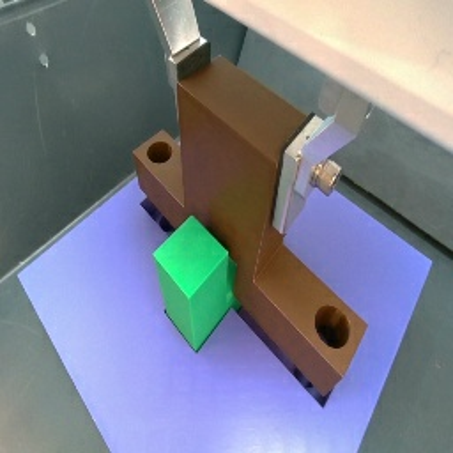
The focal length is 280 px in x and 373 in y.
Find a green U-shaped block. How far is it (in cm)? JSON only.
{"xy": [195, 273], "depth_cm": 14.7}
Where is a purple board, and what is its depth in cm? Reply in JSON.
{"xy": [94, 291], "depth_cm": 20.0}
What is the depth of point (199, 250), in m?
0.154
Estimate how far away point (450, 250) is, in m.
0.291
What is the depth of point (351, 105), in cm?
8.8
